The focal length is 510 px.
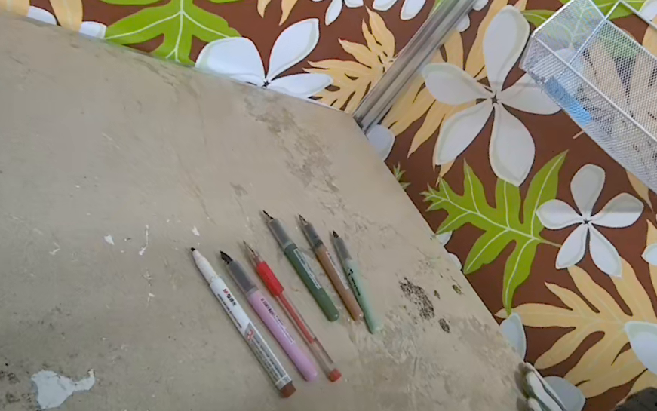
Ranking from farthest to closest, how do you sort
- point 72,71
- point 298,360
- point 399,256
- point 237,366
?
point 399,256, point 72,71, point 298,360, point 237,366

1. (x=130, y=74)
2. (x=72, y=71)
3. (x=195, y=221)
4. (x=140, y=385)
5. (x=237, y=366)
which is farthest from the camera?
(x=130, y=74)

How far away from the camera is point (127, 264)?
382mm

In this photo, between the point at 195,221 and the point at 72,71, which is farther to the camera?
the point at 72,71

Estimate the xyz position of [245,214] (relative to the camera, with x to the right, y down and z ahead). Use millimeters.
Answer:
(-73, 8, 498)

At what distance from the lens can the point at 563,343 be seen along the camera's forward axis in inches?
27.22

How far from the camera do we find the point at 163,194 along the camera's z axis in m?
0.450

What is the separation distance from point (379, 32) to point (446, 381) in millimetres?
513

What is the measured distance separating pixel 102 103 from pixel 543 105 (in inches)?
22.44

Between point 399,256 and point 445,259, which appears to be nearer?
point 399,256

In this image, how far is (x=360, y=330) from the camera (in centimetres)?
48.6

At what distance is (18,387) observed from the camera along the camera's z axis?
0.289m

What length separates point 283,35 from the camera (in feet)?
2.319

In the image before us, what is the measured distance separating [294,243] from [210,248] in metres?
0.098

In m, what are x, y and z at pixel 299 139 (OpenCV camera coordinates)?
(-0.032, -0.079, 0.674)

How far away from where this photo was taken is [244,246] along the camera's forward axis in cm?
46.5

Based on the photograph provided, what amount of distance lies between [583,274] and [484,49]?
367mm

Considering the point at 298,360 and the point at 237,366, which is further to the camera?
the point at 298,360

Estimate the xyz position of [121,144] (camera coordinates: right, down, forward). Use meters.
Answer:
(-0.166, -0.047, 0.461)

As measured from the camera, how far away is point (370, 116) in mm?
902

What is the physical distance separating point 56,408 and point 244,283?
0.158 metres

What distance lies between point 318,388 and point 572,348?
1.499ft

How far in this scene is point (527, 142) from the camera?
0.737 metres
